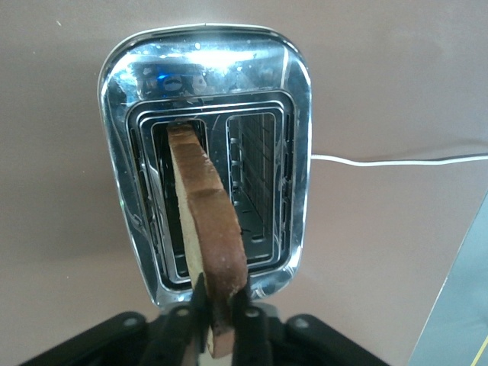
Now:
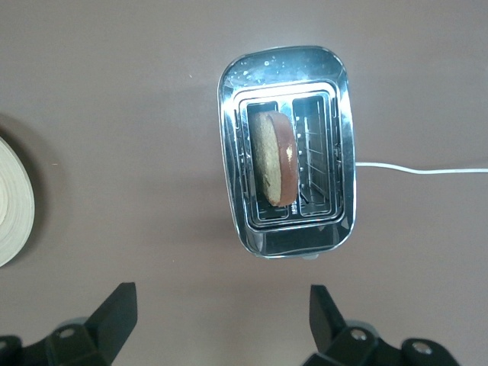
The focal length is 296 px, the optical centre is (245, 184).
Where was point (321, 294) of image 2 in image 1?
on the gripper
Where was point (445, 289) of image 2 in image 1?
[364, 270]
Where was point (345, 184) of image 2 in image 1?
[294, 226]
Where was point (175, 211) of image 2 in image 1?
[61, 221]
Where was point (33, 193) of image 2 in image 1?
out of view
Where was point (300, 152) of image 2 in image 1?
[233, 162]
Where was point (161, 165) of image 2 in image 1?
[28, 161]
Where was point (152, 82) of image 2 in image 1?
out of view
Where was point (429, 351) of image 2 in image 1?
on the gripper
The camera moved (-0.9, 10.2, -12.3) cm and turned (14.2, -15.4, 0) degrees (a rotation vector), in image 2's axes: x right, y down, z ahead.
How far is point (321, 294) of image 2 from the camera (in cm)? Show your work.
Same point in image 1: it moves with the camera, so can't triangulate
Depth by eye ≈ 13.3 cm
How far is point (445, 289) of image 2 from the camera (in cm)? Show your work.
Same point in image 1: (364, 270)
Lens distortion: small
Without the rotation = (364, 270) rotated by (-14.2, 15.4, 0) degrees = (495, 384)
Disparity in y = 384 − 289 = 95 px
Pixels from centre = 384 − 184 = 200 px
Depth = (focal length × move down − pixels from centre × move ahead) / disparity = (296 × 10.2 − 200 × (-12.3)) / 95 = (3019.2 − (-2460)) / 95 = 5479.2 / 95 = 57.7 cm
